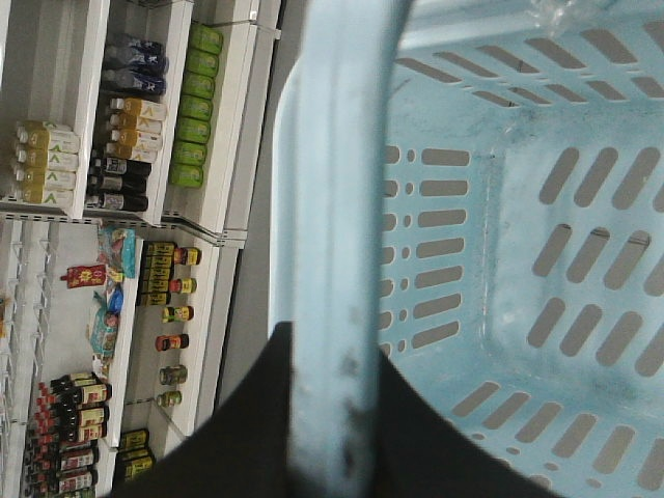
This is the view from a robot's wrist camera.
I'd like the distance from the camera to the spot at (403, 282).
282 millimeters

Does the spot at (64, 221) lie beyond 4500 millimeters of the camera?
no

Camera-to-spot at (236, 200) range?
2223 millimeters

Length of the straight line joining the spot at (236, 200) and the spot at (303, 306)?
2172 millimeters

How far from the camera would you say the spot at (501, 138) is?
296 millimeters

